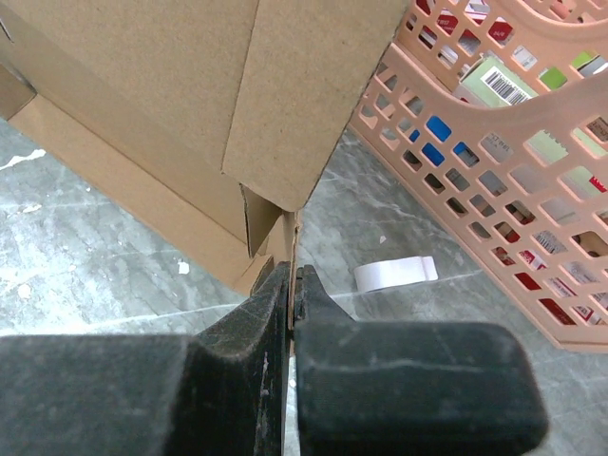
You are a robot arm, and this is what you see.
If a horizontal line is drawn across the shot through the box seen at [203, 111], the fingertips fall below it.
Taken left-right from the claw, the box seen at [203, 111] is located 27 millimetres to the left.
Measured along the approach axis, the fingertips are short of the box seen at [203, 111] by 9 millimetres.
